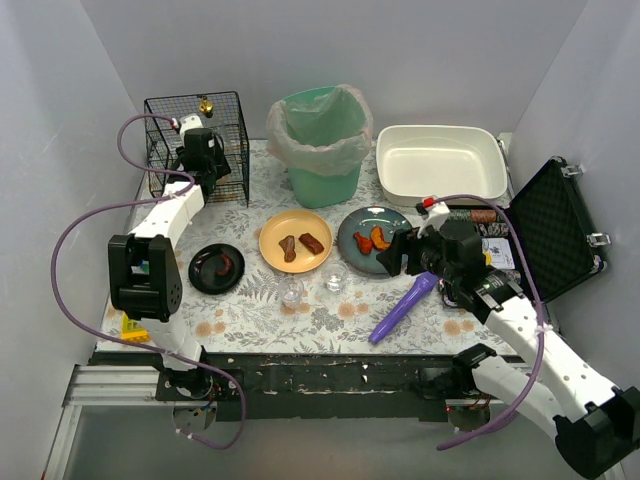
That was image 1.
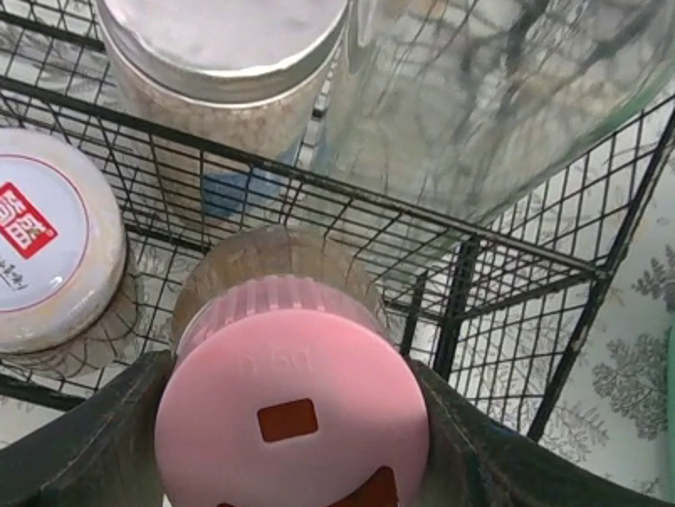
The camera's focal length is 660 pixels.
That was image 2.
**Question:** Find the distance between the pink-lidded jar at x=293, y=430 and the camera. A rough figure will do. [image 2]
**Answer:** Looks like 115 mm.

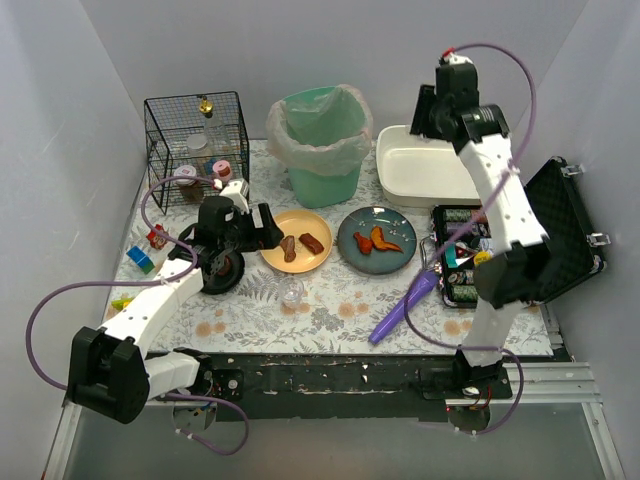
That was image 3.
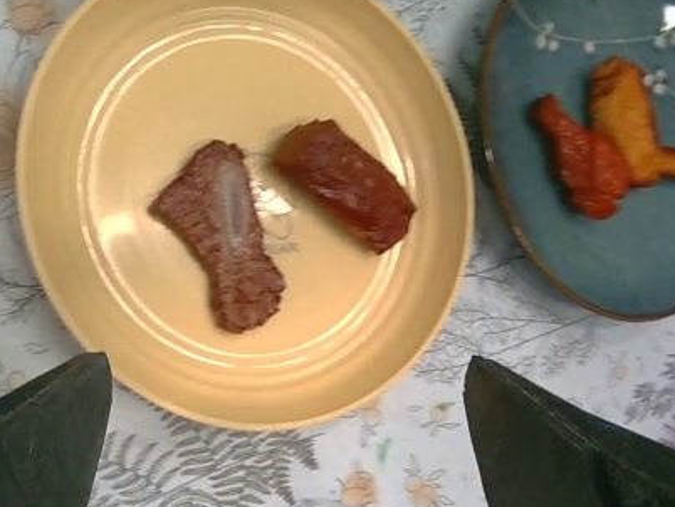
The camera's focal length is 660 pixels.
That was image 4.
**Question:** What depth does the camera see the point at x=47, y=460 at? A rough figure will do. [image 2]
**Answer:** 82 mm.

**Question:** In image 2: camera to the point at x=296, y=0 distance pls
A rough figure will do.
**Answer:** Around 143 mm.

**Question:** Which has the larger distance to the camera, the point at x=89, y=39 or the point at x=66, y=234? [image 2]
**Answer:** The point at x=89, y=39, it's more distant.

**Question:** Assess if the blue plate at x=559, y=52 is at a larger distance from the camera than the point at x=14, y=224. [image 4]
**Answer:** Yep.

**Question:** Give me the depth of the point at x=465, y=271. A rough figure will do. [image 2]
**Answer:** The camera is 291 mm from the point at x=465, y=271.

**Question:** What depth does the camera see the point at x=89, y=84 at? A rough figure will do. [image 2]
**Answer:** Around 322 mm.

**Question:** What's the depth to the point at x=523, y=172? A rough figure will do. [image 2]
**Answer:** Looks like 159 mm.

